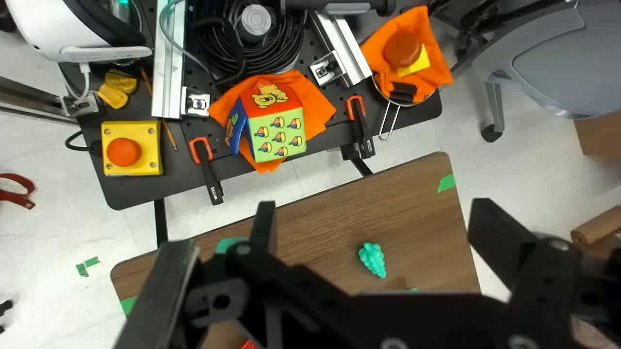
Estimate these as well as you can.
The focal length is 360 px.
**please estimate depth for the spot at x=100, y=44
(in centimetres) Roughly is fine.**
About 43cm from the camera.

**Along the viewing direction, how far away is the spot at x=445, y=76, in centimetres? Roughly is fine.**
It's about 63cm away.

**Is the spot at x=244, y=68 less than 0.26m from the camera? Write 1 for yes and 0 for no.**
0

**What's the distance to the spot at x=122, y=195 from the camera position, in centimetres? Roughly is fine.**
It's roughly 55cm from the lens.

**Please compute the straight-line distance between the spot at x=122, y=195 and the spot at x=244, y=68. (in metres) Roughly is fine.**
About 0.27m, straight-line.

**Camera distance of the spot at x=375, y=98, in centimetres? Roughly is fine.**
The camera is 64cm from the spot at x=375, y=98.

